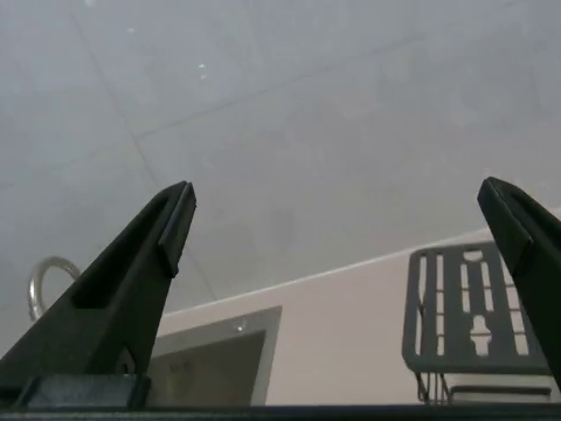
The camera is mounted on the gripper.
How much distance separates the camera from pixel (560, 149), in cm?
55.2 cm
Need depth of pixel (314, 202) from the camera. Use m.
0.634 m
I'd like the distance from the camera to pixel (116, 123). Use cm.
60.7 cm
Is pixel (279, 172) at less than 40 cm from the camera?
nope
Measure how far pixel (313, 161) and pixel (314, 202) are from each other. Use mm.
72 mm
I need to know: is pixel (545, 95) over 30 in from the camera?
nope
